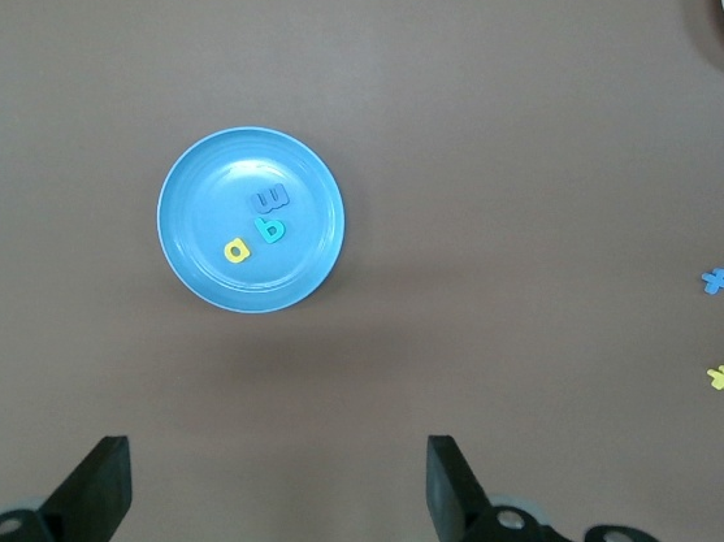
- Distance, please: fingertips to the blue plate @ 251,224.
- 15.8 inches
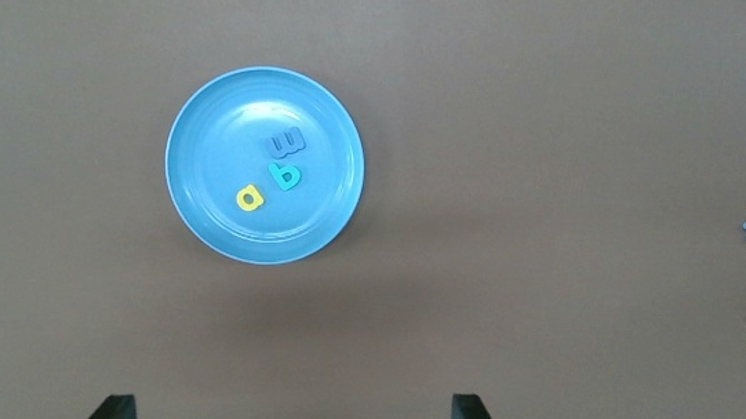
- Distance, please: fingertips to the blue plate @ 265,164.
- 15.8 inches
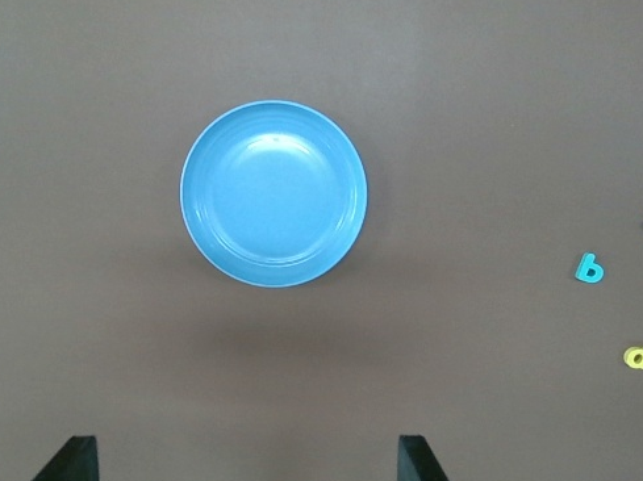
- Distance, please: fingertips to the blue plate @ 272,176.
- 16.3 inches
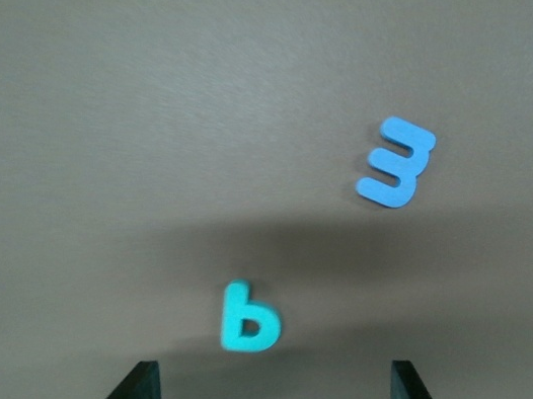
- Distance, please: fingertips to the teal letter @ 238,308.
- 1.2 inches
